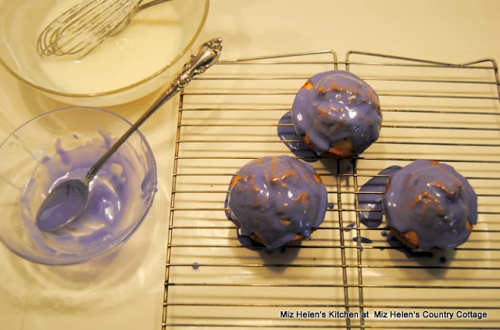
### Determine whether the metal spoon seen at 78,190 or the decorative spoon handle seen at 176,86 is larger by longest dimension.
metal spoon

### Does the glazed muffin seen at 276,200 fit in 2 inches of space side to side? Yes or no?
No

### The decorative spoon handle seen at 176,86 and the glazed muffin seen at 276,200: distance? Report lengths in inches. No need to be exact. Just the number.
4

